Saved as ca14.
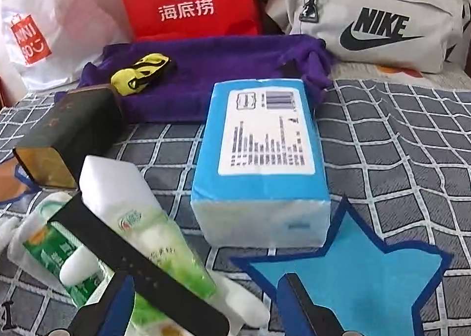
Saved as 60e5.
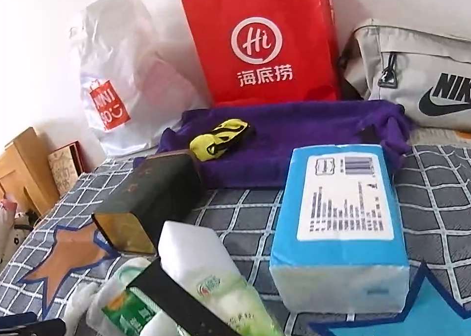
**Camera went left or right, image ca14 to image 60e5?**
left

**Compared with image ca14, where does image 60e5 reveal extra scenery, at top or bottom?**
top

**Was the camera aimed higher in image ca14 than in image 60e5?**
no

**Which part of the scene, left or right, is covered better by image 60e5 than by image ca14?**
left

